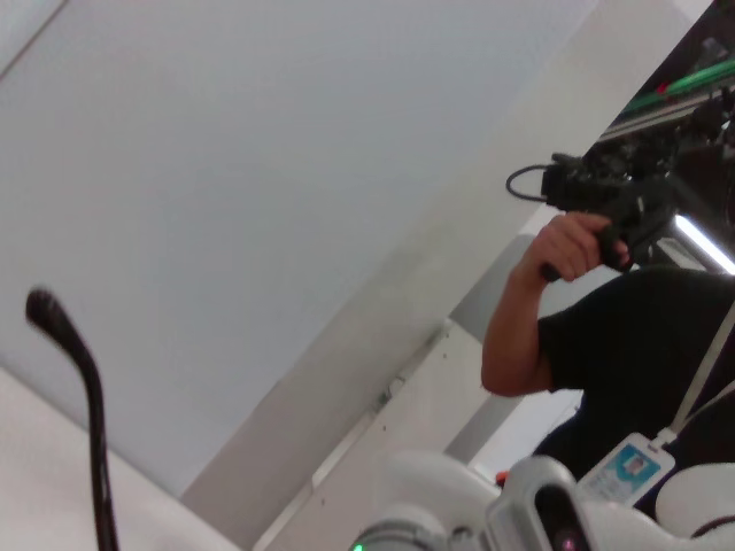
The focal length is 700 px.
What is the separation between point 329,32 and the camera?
2.125 feet

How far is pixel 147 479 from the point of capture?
674 millimetres

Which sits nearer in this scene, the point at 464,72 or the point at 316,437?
the point at 464,72

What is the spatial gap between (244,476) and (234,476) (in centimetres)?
1.8

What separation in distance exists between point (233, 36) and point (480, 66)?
231 millimetres

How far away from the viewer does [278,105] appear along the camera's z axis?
2.131 ft

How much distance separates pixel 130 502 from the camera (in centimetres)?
66.1

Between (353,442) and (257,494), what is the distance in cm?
21.3

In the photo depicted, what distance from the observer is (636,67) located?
1408 mm

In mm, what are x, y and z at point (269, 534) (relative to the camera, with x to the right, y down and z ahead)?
(-185, 523, 1436)

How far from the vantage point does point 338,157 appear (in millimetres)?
660

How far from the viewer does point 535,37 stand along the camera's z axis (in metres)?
0.668

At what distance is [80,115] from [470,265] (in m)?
0.919

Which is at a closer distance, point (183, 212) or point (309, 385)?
point (183, 212)

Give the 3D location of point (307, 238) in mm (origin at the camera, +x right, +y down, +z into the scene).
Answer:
(-50, -39, 664)

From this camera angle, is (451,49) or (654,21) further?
(654,21)

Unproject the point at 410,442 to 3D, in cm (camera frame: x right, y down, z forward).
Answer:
(10.4, 33.7, 143.9)

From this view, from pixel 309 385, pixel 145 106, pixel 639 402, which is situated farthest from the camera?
pixel 309 385

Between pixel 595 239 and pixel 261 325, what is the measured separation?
0.359 m

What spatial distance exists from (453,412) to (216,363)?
86.2 centimetres

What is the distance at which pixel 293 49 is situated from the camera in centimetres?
64.6

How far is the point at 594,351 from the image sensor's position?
0.886 m

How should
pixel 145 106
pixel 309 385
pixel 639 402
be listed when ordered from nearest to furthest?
pixel 145 106, pixel 639 402, pixel 309 385
